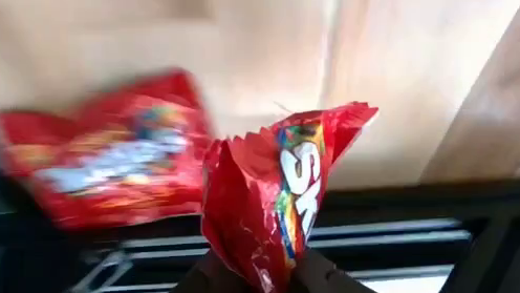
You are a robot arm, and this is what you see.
**Question:** I'm about to grab the glossy red candy packet seen at <106, 164>. How wide is it, in centimeters? Round it.
**Answer:** 8cm

